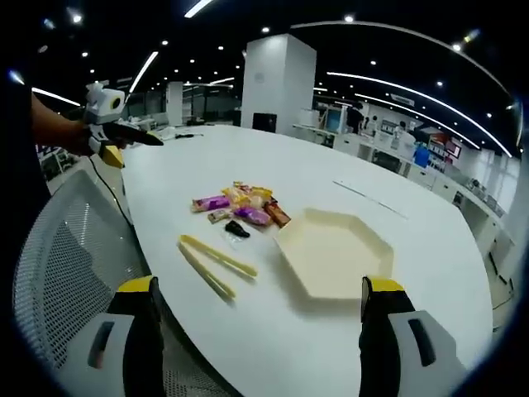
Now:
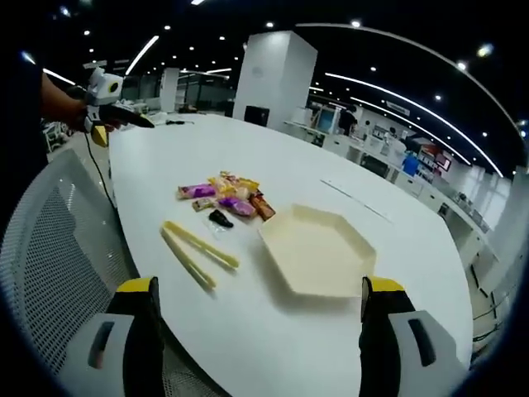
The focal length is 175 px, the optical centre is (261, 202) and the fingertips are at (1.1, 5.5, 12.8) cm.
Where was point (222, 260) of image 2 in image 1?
[240, 270]
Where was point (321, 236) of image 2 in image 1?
[336, 239]
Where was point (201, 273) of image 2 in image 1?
[220, 284]
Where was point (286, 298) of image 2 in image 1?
[304, 303]
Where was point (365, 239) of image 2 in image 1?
[381, 237]
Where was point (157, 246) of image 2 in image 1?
[175, 259]
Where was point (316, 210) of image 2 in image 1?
[329, 212]
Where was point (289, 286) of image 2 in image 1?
[306, 291]
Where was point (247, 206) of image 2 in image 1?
[262, 215]
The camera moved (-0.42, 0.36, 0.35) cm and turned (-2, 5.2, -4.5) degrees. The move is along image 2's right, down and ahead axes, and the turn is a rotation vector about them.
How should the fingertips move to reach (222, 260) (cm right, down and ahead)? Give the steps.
In image 1: (240, 270)
Lens distortion: small
With the camera's turn undone = (240, 270) rotated by (2, -5.2, 4.5) degrees = (219, 262)
Shift in x = 219 - 222 = -3 px, too small to triangulate
Depth by eye: about 23.6 cm
Right of the camera: about -5.5 cm
Down from the camera: about 8.3 cm
Offset = (right, down, depth) - fingertips = (-5.5, 8.3, 23.6) - (1.1, 5.5, 12.8) = (-6.6, 2.8, 10.8) cm
Would the fingertips close on that exact spot? no
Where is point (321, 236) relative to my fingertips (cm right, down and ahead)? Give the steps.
In image 1: (336, 239)
Lens distortion: small
With the camera's turn undone = (336, 239) rotated by (2, -5.2, 4.5) degrees = (315, 236)
Shift in x = 315 - 321 = -6 px, too small to triangulate
Depth by eye: about 31.9 cm
Right of the camera: about 11.7 cm
Down from the camera: about 6.7 cm
Offset = (right, down, depth) - fingertips = (11.7, 6.7, 31.9) - (1.1, 5.5, 12.8) = (10.6, 1.2, 19.1) cm
Would the fingertips close on that exact spot? no
